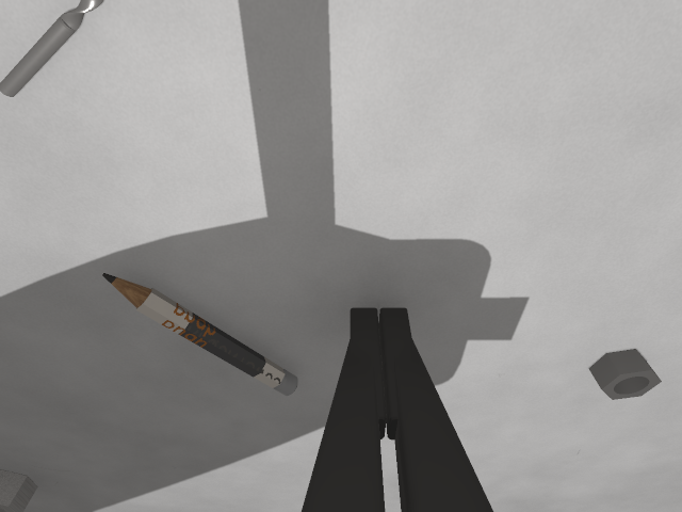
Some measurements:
The range from the camera to the pencil at (205, 335) is 5.3 in.
For point (290, 303) versus point (601, 106), the deeper object is point (290, 303).
From where the picture was taken, point (612, 509) is about 10.4 in away.
Depth comparison of point (498, 415) and the nut at (621, 369): the farther is point (498, 415).
The range from the camera to point (490, 38) is 3.2 in.
The photo places point (7, 206) at a depth of 4.3 in.
